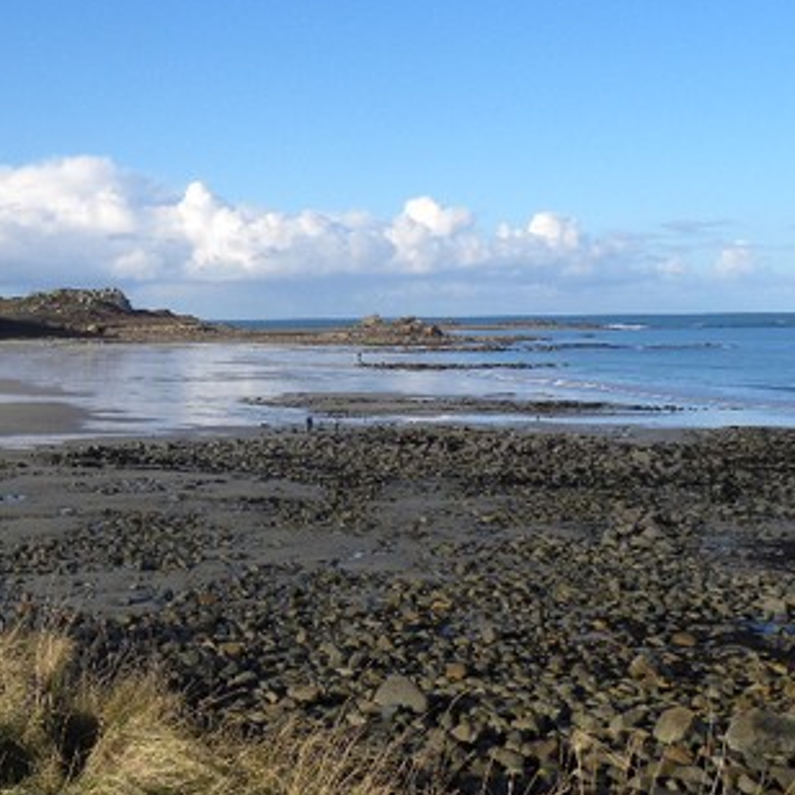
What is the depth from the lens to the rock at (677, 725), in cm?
815.6
